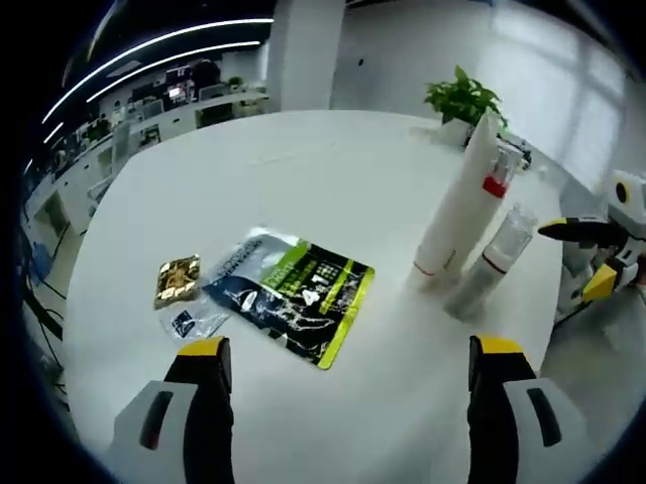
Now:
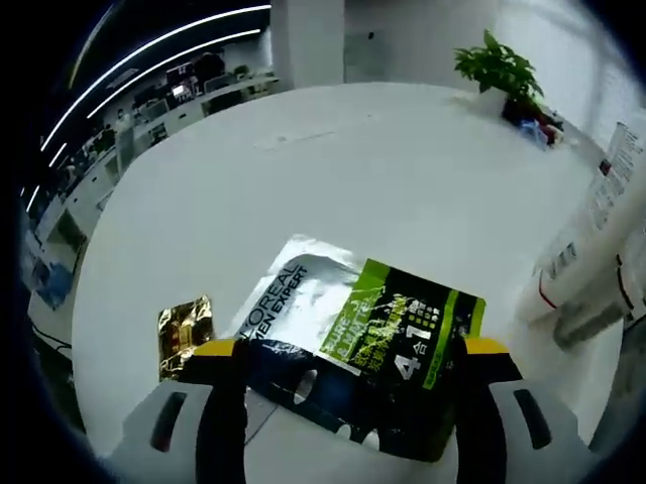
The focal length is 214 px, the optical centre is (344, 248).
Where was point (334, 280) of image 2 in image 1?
[277, 249]
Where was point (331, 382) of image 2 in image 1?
[264, 300]
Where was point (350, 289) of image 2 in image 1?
[285, 254]
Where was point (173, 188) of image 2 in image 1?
[173, 186]
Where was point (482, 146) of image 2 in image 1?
[423, 171]
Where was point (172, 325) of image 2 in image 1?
[169, 272]
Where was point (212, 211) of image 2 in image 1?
[205, 205]
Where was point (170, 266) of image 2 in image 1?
[172, 237]
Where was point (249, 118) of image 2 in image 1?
[238, 136]
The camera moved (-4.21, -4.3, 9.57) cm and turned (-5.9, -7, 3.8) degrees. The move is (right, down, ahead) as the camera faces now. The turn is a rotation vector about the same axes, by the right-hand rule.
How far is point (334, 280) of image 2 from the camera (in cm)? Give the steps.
Match in image 1: (277, 249)
Lens distortion: small
With the camera's turn undone = (277, 249) rotated by (5.9, 7, -3.8) degrees = (304, 231)
Shift in y = 231 - 280 = -49 px
Pixels from centre = 231 - 248 = -17 px
Depth = (focal length · move down - pixels from centre · move ahead) / shift = (214 · (-4.3) - (-17) · 9.57) / (-49) = (-920.2 - (-162.69)) / (-49) = -757.51 / (-49) = 15.5 cm
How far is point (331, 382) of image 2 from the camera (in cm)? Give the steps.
Match in image 1: (264, 300)
Lens distortion: too large to triangulate
Estimated depth ≈ 10.5 cm
